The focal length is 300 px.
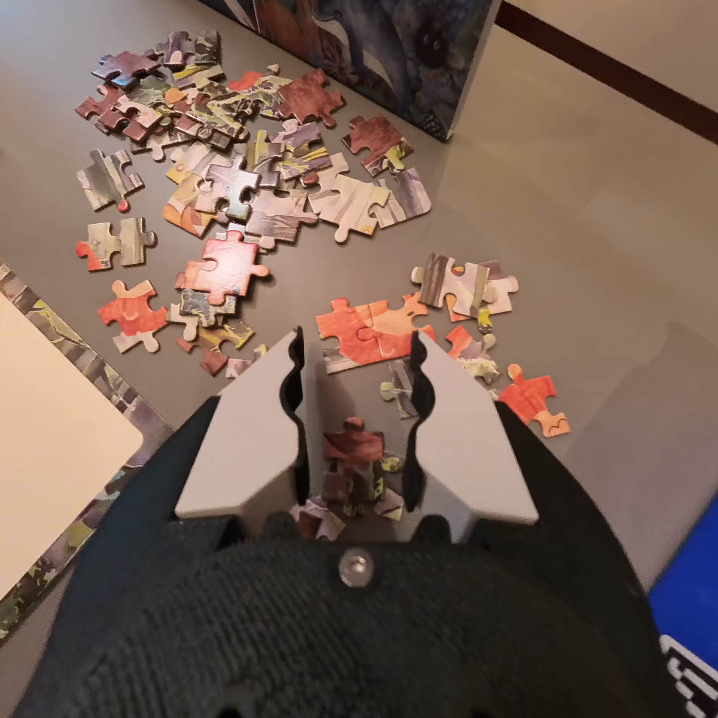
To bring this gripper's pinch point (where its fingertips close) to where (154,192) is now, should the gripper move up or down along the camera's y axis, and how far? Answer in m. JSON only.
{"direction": "up", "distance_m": 0.091}

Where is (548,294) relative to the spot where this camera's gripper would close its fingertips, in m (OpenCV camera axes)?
(0.107, -0.022, 0.017)

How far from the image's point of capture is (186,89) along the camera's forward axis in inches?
7.83

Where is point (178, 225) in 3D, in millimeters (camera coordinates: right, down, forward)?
(-110, -82, 184)

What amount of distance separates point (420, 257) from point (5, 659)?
294 millimetres

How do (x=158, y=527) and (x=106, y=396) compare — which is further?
(x=106, y=396)

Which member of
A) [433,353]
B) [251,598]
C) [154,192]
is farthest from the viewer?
[154,192]

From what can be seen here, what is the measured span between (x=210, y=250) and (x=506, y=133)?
0.642 ft

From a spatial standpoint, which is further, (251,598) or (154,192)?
(154,192)

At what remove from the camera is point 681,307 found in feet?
0.542

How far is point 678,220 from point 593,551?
0.218 meters

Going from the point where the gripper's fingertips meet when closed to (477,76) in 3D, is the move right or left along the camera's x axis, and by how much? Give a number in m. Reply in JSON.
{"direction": "right", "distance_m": 0.078}

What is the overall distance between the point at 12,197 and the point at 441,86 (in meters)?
0.271

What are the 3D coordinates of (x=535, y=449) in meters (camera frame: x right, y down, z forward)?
(0.044, 0.023, 0.076)

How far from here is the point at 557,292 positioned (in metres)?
0.170

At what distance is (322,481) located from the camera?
0.157 meters

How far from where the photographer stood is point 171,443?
0.076 metres

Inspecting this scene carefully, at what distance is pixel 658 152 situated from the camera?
182 millimetres

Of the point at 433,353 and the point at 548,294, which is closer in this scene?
the point at 433,353

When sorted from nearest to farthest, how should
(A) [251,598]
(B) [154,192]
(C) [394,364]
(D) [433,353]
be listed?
(A) [251,598] < (D) [433,353] < (C) [394,364] < (B) [154,192]

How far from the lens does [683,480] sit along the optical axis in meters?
0.150

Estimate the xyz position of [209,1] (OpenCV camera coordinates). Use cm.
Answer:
(-10.4, -25.0, 21.0)

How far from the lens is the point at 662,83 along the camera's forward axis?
19.1cm

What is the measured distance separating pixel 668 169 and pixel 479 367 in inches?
6.64

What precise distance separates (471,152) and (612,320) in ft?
0.425

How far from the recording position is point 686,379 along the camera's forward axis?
6.24 inches

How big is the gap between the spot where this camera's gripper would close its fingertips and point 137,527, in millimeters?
114
